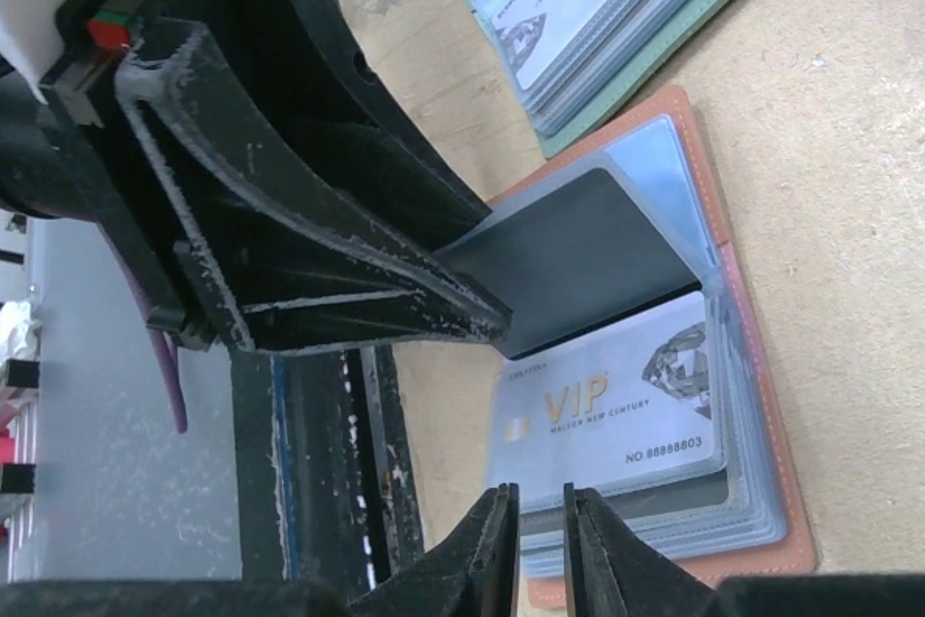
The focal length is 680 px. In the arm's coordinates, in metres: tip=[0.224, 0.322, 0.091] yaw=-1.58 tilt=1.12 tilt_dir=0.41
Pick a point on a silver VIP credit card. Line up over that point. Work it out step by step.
Silver VIP credit card: pixel (604, 426)
Where the gripper would land: (669, 470)
Error right in the image: about -0.024 m
Error up in the image: about 0.014 m
Image right, in the arm's axes = (cos(yaw), sin(yaw)) = (cos(-1.58), sin(-1.58)) = (-0.009, -1.000)
Image up, in the arm's axes = (-sin(yaw), cos(yaw)) = (1.000, -0.009)
Move = error right * image right + error up * image up = -0.024 * (-0.009, -1.000) + 0.014 * (1.000, -0.009) = (0.014, 0.024) m
Goal = tip + move = (0.224, 0.322) + (0.014, 0.024) = (0.238, 0.346) m
Distance to move = sqrt(0.014^2 + 0.024^2) = 0.028 m
Lined up before moving (within 0.02 m)? 0.028 >= 0.02, so no
